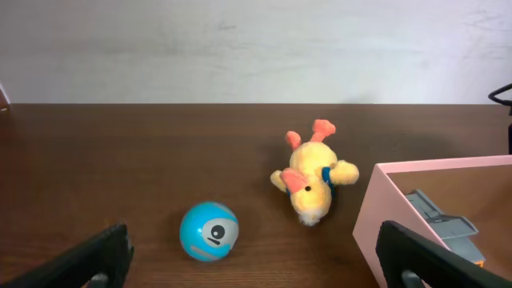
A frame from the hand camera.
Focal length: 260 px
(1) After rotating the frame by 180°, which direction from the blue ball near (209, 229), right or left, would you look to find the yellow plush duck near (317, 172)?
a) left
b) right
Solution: a
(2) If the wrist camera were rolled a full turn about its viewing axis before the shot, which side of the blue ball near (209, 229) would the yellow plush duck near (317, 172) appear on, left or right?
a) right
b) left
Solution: a
